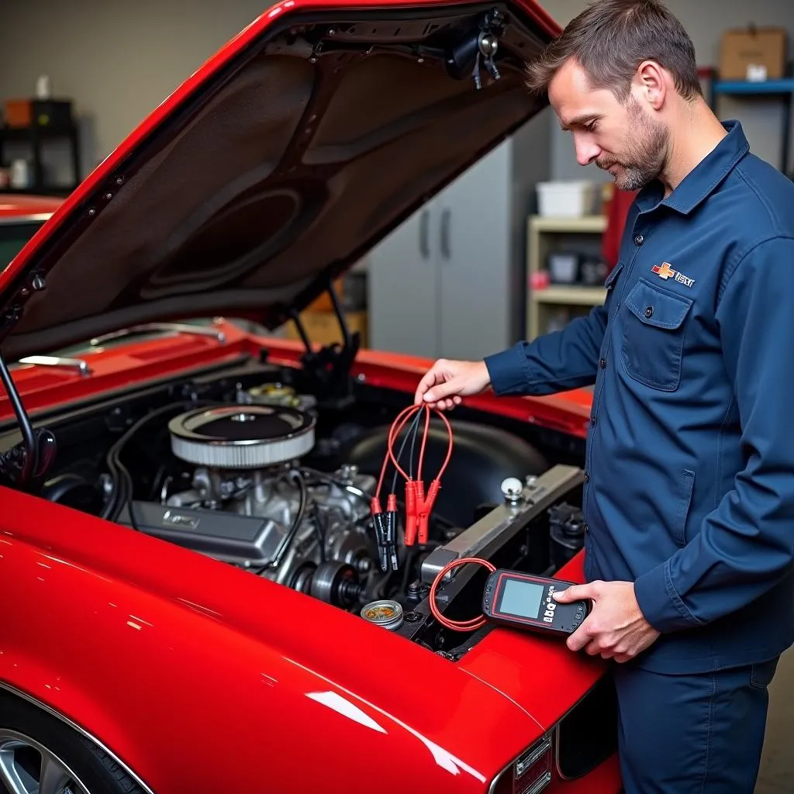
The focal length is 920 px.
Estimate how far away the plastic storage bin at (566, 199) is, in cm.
542.2
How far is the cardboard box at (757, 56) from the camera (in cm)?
492.2
